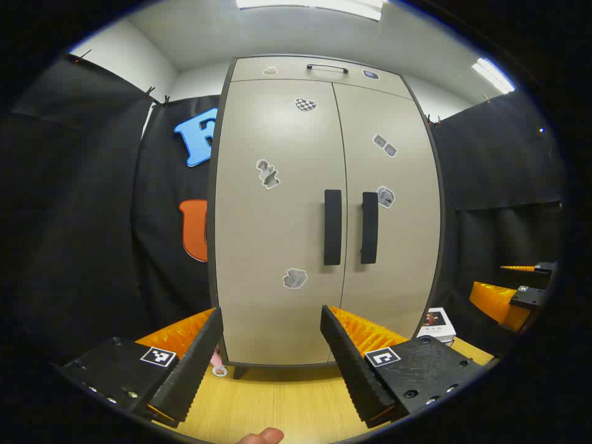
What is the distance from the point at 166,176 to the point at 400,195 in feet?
3.050

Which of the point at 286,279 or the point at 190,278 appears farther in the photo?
the point at 190,278

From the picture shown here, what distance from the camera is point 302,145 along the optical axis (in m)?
0.374

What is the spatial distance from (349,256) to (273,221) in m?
0.168

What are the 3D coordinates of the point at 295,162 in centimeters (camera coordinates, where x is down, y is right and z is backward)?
(-13.2, 0.0, -37.1)

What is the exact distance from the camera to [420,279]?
403 millimetres

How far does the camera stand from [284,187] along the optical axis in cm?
36.7

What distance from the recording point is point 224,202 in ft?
1.157

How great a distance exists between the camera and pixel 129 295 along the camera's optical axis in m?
0.596

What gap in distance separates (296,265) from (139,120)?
109.6 centimetres

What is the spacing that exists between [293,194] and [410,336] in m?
0.534

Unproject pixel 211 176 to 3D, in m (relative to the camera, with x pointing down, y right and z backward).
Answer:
(-0.102, -0.163, -0.350)

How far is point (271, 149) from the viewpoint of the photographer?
36.6 cm

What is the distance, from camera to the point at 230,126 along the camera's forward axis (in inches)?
14.07

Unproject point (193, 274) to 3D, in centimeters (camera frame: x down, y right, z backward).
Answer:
(26.7, -44.9, -76.3)

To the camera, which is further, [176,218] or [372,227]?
[176,218]

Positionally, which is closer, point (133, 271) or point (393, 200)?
point (393, 200)

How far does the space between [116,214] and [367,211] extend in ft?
3.037

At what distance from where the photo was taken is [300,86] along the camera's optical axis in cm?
38.2

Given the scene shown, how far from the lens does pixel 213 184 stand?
350mm

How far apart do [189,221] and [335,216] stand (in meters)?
0.688
